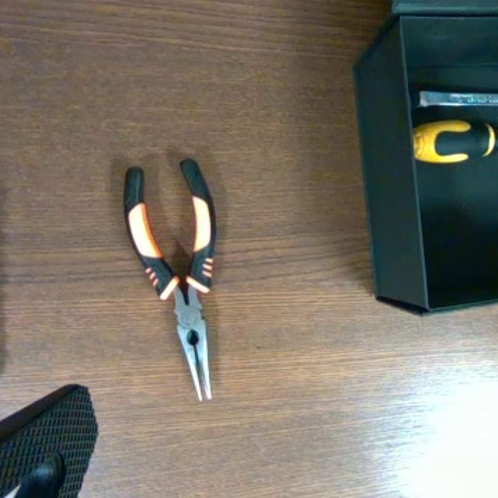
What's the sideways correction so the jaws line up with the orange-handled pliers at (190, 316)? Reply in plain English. The off-center distance of the orange-handled pliers at (190, 316) from the gripper centerline is 8.1 cm left.
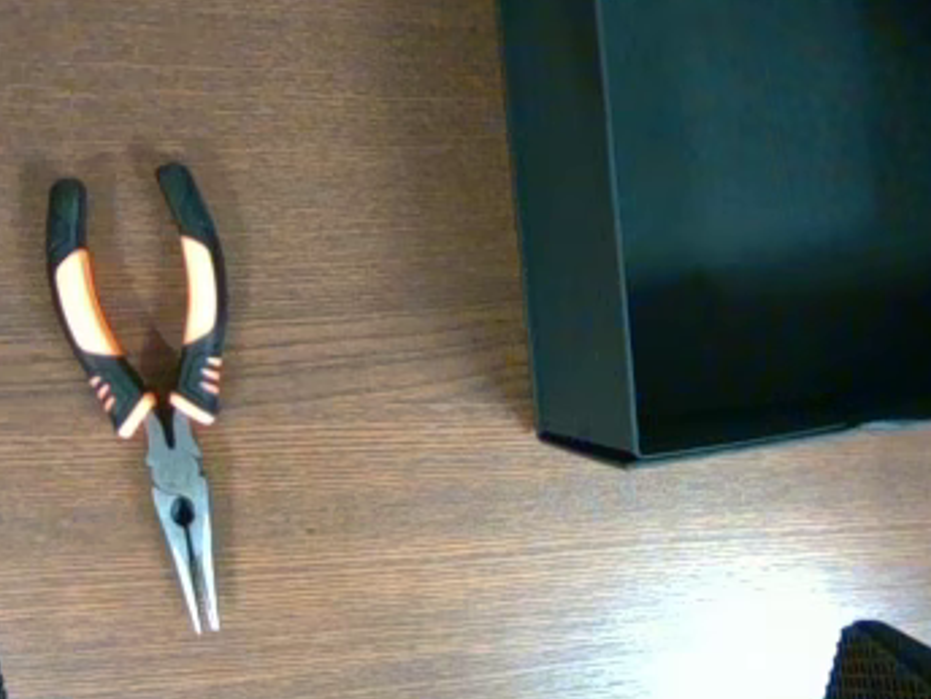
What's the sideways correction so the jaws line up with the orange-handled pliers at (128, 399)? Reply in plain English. The off-center distance of the orange-handled pliers at (128, 399) from the gripper centerline is 9.9 cm left.
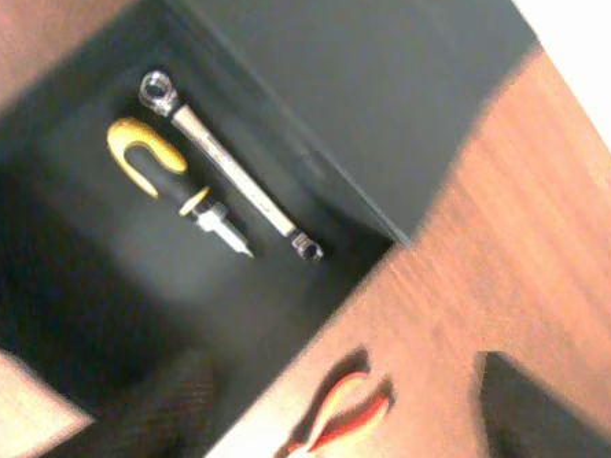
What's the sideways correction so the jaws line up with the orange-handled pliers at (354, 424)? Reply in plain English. The off-center distance of the orange-handled pliers at (354, 424) from the gripper centerline is 1.0 cm right.
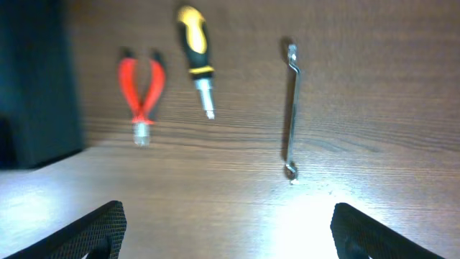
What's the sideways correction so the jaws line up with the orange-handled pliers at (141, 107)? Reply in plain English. The off-center distance of the orange-handled pliers at (141, 107) from the gripper centerline is 10.6 cm left.
